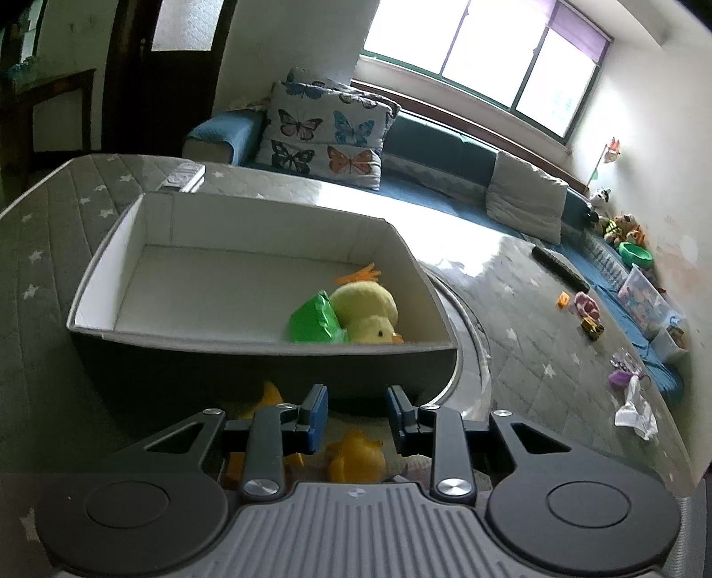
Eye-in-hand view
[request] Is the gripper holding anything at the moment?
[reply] No, its jaws are open and empty.
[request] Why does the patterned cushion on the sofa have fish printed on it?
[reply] They're butterflies, not fish.
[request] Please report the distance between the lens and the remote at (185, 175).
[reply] 42.2 cm
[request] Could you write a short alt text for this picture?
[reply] An open gripper faces a box holding a yellow plush toy and a green item on a table, with a blue sofa under a window behind.
